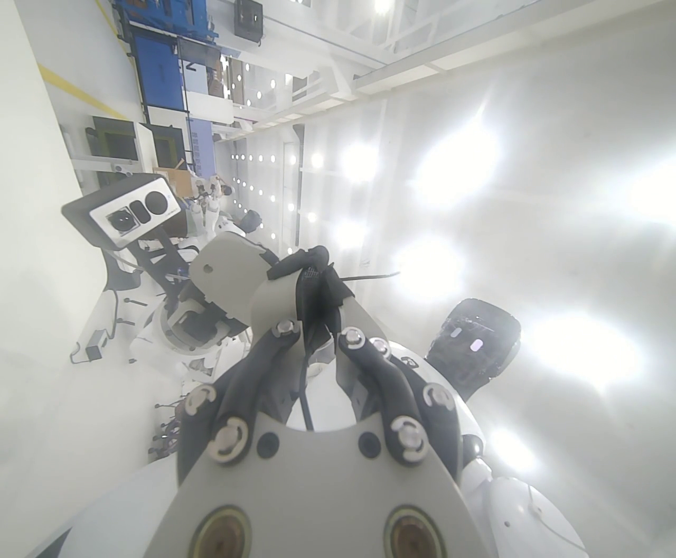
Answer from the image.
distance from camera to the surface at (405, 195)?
417 centimetres
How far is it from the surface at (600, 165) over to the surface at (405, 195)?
226 centimetres
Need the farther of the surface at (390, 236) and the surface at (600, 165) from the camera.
the surface at (390, 236)
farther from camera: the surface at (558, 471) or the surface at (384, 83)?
the surface at (384, 83)
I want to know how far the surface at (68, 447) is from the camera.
153 centimetres
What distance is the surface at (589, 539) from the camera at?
267 centimetres
